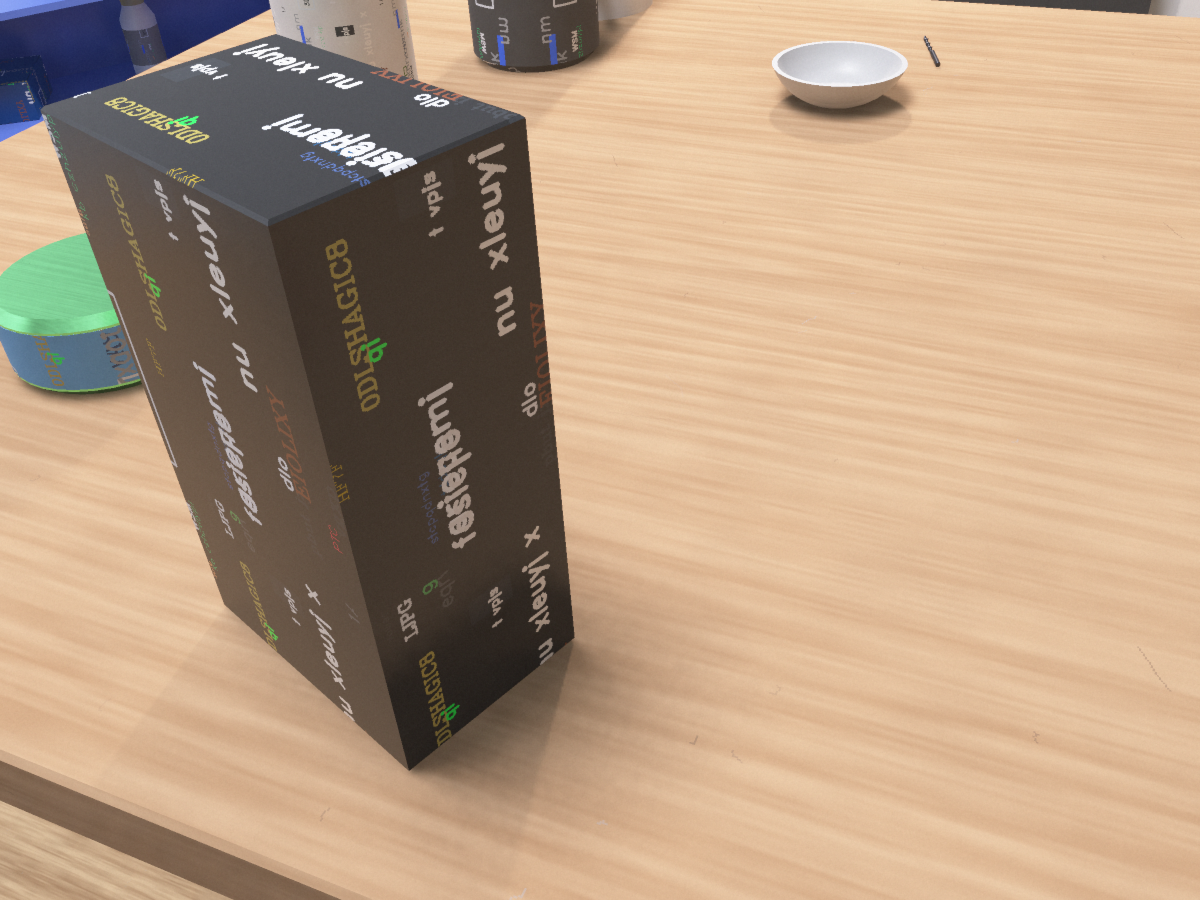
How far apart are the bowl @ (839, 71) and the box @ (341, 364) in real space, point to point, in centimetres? 53.4
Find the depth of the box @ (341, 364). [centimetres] 21.8
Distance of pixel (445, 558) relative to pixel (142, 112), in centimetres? 12.0
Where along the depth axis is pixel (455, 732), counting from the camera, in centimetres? 29.9
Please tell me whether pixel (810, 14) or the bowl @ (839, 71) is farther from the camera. pixel (810, 14)
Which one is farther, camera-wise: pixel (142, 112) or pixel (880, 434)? pixel (880, 434)
